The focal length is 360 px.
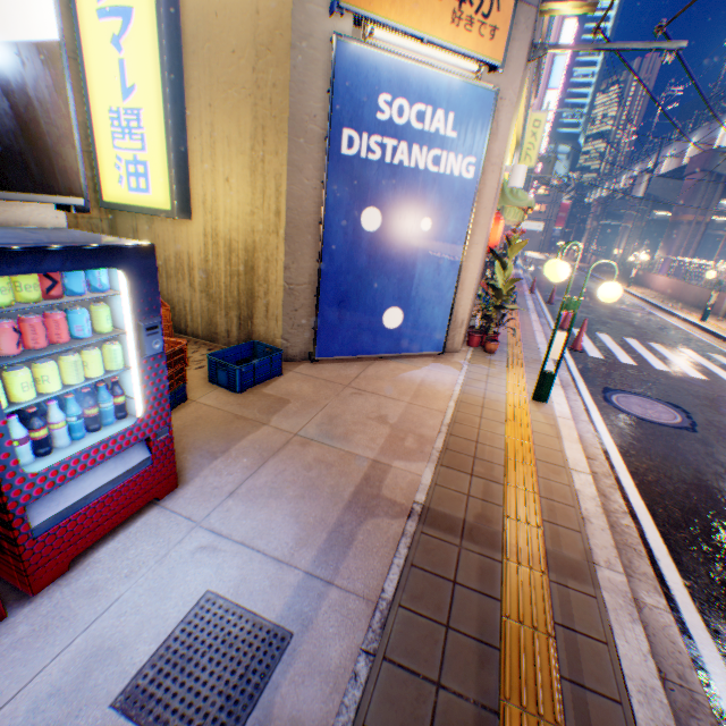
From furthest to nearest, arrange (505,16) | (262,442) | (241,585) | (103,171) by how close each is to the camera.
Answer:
1. (103,171)
2. (505,16)
3. (262,442)
4. (241,585)

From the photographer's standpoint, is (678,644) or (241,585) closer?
(241,585)

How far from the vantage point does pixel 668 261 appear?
27.1 meters

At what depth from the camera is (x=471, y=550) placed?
2.96 meters

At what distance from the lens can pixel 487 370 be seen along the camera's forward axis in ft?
22.5

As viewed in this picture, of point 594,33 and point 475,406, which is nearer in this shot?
point 475,406

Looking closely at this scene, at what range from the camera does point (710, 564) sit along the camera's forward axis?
3.38 m

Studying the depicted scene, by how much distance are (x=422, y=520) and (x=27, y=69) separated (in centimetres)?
415

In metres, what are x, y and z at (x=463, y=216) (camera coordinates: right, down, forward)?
(1.72, -2.51, 6.21)

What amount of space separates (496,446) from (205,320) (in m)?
5.14

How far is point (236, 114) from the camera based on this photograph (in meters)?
5.05

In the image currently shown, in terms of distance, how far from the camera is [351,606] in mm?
2424

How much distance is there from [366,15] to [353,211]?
228 cm

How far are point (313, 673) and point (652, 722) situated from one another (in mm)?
1904

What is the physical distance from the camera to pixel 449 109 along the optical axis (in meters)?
5.42

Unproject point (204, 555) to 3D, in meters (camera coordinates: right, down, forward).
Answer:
(-1.16, 1.40, 2.65)

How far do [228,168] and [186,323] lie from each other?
278 cm

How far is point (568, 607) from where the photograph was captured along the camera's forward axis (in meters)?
2.59

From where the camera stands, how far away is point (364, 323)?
623 centimetres

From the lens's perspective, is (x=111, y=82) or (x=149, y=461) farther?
(x=111, y=82)

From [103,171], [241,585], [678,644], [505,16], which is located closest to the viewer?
[241,585]

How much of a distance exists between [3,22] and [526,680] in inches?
189

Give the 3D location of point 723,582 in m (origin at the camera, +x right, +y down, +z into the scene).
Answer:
(3.18, 1.94, 3.20)
